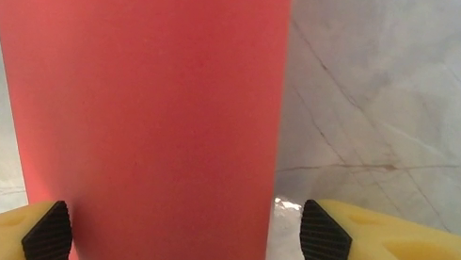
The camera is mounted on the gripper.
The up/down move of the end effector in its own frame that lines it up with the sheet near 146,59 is 3.7 cm up.
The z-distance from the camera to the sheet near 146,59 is 9.1 cm.
